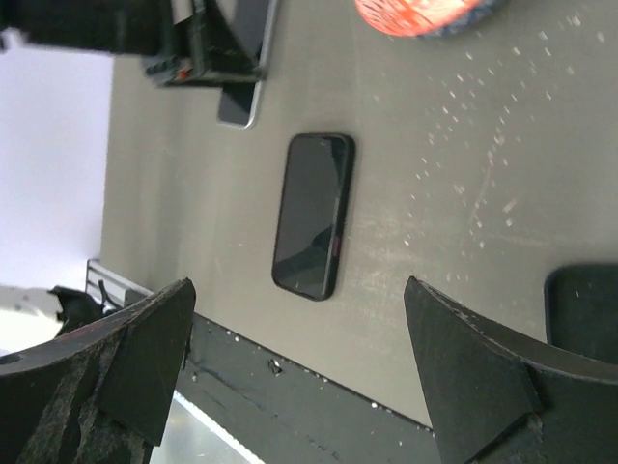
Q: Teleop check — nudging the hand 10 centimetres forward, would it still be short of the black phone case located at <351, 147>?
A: Yes
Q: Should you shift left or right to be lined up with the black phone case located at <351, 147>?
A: Hmm, right.
